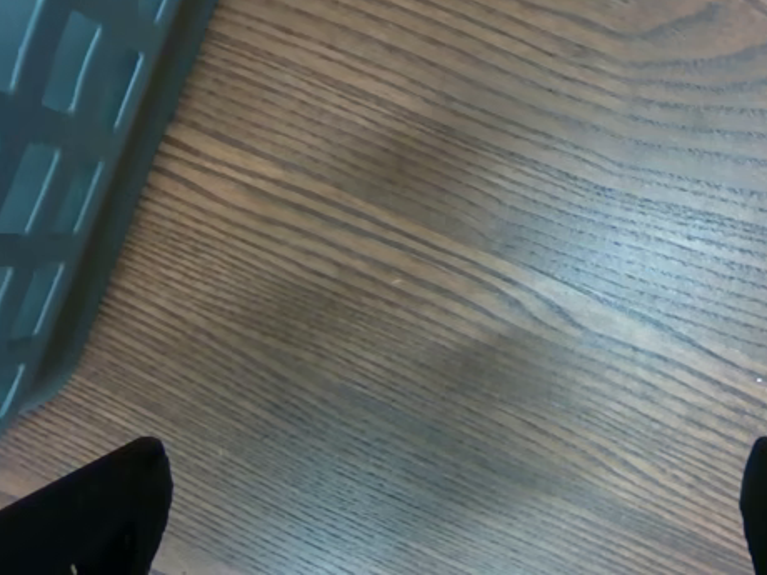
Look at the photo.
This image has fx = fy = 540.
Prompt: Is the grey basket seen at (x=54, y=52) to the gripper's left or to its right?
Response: The answer is left.

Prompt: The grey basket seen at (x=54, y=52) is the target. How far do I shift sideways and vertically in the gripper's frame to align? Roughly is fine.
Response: Go 10 cm left and 6 cm up.

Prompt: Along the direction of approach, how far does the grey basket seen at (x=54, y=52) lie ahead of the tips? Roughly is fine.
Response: 8 cm.

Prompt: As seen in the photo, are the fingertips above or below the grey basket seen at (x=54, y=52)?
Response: The fingertips appear below the grey basket seen at (x=54, y=52) in the photo.

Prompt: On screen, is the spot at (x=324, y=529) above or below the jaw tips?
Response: In the image, the spot at (x=324, y=529) is below the jaw tips.

